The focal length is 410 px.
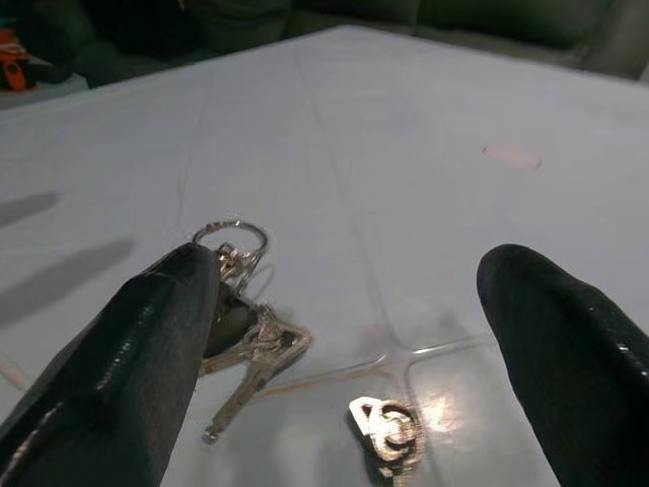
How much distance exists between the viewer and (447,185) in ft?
1.017

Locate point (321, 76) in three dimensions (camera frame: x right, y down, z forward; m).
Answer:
(-0.001, -0.193, 0.501)

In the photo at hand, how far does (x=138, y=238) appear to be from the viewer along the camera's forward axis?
23.0 centimetres

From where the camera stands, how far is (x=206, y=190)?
27.5 cm

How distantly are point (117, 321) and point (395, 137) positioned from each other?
0.336 meters

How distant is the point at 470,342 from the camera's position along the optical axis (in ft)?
0.625

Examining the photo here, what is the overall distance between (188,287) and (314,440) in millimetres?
98

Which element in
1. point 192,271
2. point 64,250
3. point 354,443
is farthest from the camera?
point 64,250

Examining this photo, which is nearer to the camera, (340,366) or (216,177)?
(340,366)

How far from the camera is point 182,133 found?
34.3cm

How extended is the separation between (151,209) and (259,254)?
0.261 ft

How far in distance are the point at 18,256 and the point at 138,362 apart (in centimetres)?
19.9

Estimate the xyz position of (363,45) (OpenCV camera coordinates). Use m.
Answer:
(0.081, -0.373, 0.811)

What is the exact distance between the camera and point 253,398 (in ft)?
0.528

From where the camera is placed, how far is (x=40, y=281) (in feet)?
0.656

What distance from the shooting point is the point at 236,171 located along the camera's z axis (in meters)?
0.298

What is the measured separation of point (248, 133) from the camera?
35.3cm

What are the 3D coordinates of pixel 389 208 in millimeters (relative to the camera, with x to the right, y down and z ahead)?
(45, -18, 277)

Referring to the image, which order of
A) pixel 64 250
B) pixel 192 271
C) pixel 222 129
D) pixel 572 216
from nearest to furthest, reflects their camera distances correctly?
1. pixel 192 271
2. pixel 64 250
3. pixel 572 216
4. pixel 222 129

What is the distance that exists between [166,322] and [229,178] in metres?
0.230

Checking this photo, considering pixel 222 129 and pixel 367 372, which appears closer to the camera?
pixel 367 372

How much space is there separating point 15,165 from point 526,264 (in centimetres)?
32.4

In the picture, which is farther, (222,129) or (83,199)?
(222,129)
